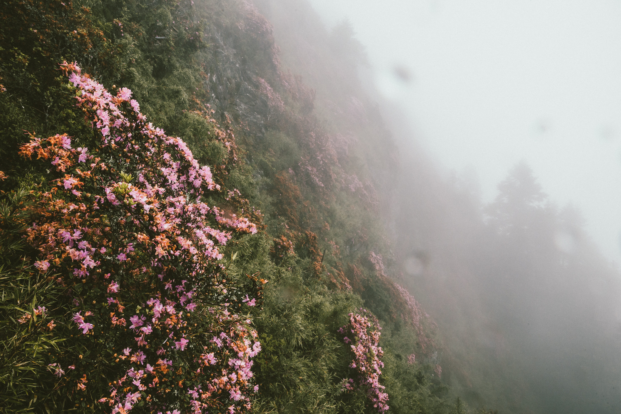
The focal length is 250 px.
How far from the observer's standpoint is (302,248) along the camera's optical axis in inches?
417

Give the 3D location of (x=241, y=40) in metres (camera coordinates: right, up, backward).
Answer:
(-4.72, 11.39, -17.00)

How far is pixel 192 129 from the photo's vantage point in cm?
751

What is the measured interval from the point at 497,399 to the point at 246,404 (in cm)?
2917

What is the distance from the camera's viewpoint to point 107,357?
8.51 feet

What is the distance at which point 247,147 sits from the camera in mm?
13641

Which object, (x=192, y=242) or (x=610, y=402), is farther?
(x=610, y=402)

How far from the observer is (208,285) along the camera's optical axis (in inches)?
116

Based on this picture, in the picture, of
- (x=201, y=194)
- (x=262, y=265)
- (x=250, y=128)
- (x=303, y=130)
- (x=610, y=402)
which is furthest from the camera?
(x=610, y=402)

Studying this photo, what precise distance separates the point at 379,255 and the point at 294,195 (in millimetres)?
10875

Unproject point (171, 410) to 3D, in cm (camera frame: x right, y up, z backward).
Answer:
(-150, -219, -267)

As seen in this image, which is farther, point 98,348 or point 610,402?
point 610,402

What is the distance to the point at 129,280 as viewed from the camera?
2.92 m

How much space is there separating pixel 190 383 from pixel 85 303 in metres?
1.43

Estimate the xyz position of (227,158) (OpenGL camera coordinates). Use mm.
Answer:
(-2850, 1663, -8570)

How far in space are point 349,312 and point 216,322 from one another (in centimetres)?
548

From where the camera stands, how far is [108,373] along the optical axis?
99.9 inches

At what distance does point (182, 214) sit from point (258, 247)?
3.66m

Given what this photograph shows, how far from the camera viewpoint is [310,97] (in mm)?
22188

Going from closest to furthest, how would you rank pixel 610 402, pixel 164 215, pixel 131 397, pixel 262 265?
pixel 131 397
pixel 164 215
pixel 262 265
pixel 610 402

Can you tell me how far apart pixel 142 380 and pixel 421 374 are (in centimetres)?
1302

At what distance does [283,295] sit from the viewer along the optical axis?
6.61m

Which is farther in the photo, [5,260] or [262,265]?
[262,265]
